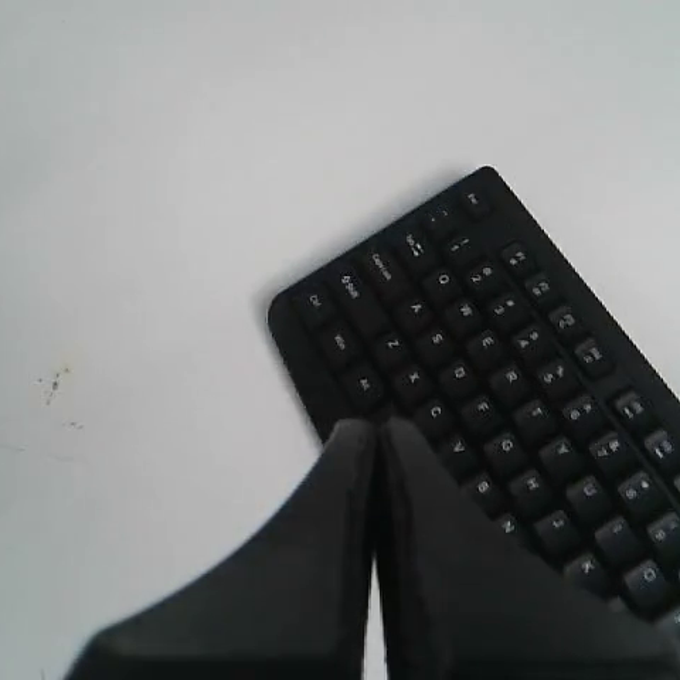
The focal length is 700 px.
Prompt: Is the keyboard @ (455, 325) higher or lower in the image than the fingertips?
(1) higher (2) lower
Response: (1)

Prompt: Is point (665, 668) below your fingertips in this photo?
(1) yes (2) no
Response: (1)

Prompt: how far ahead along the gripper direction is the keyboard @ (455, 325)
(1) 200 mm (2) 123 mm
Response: (1)

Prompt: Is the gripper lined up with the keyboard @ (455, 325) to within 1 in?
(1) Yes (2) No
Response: (2)

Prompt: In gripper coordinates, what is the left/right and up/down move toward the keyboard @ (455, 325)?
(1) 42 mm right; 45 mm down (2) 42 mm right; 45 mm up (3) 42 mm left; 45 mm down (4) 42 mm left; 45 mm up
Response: (1)

